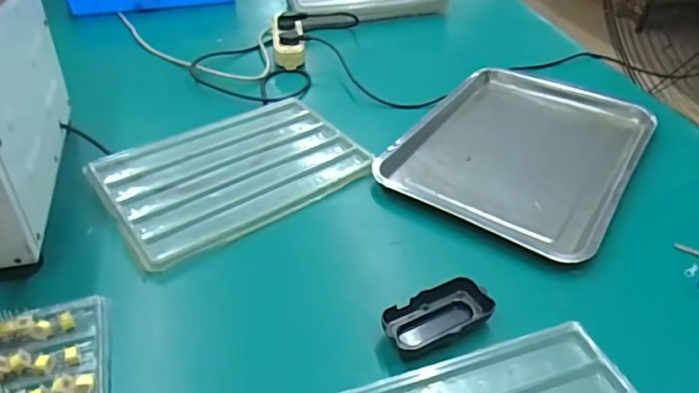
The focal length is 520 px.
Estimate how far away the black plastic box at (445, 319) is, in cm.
51.4
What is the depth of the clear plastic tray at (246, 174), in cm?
69.8
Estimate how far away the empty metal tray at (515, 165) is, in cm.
74.1
